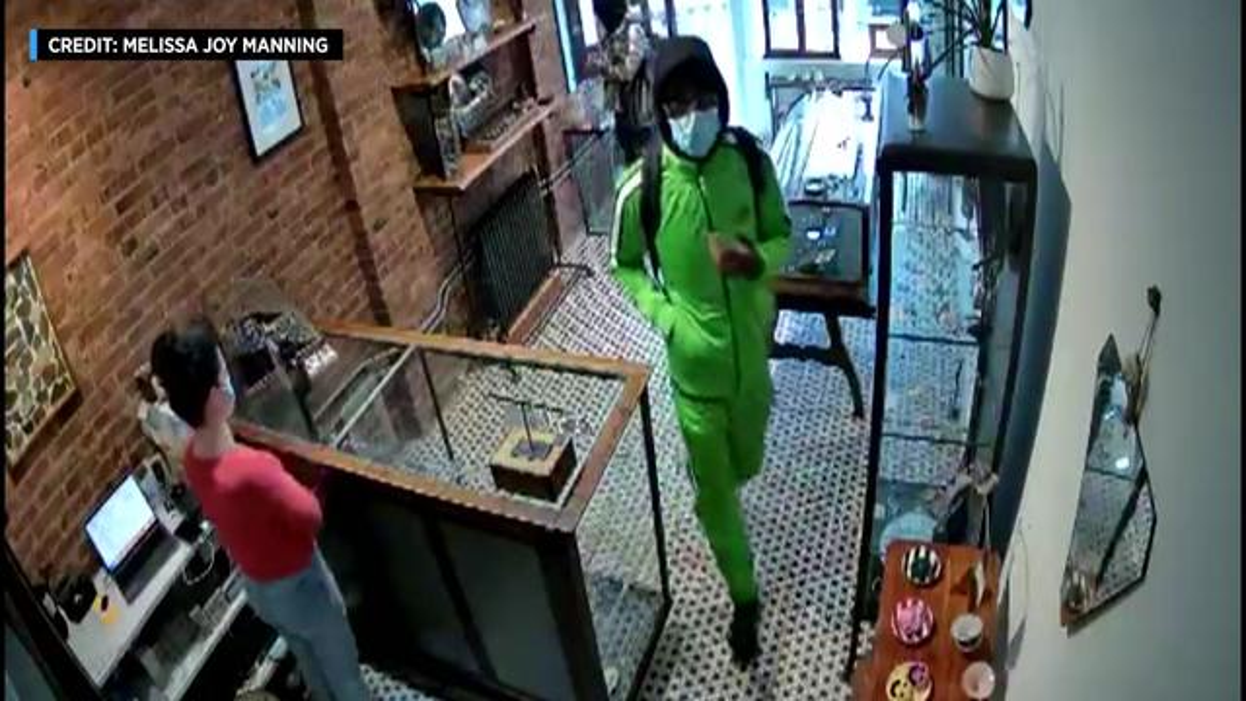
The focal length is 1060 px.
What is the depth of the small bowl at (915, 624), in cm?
249.0
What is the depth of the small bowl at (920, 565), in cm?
263.3
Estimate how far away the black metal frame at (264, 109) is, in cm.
378.3
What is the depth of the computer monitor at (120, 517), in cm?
311.9
